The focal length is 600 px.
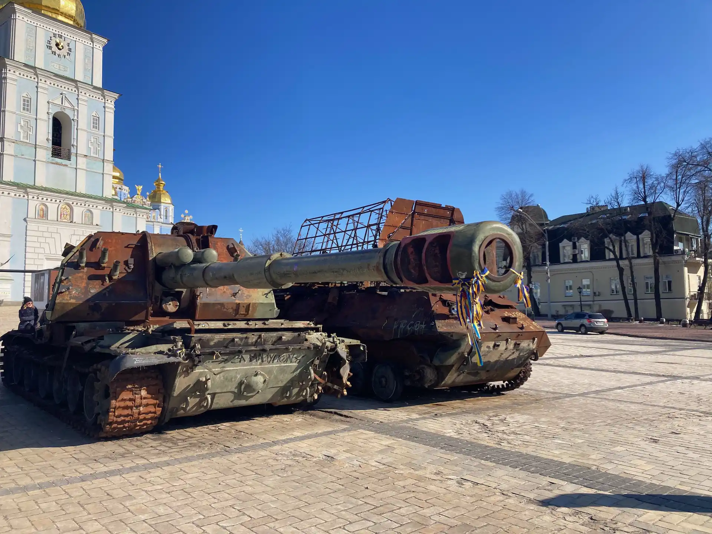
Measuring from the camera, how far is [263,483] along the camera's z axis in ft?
18.6

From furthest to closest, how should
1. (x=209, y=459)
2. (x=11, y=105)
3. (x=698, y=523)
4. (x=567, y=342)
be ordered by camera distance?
(x=11, y=105), (x=567, y=342), (x=209, y=459), (x=698, y=523)

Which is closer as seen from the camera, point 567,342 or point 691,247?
point 567,342

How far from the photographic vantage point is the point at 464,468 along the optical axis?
6.25m

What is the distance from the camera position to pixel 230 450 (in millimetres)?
6953

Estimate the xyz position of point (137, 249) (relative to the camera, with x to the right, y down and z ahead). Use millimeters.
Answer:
(-3383, -267, 9227)

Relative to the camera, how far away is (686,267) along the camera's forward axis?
43.9 m

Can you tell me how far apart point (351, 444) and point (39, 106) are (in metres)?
38.8

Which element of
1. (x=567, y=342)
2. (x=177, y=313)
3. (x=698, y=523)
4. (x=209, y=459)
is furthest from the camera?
(x=567, y=342)

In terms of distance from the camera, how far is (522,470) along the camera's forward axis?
6.18 metres

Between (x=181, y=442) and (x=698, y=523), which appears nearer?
(x=698, y=523)

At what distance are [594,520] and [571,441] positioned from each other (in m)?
2.83

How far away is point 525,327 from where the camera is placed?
10.4 m

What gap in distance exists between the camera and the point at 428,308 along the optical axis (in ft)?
32.4

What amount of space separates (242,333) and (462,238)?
4.11 metres

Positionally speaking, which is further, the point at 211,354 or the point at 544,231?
the point at 544,231

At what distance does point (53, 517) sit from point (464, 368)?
6668mm

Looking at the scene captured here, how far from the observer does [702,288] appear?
41.3m

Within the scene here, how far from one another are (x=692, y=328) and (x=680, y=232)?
39.1 feet

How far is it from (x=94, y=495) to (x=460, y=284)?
371 cm

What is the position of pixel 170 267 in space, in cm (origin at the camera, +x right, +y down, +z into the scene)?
(-269, 1, 865)

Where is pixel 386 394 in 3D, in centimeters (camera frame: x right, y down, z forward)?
(54, 225, 1049)

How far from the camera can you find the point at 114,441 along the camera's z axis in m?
7.42
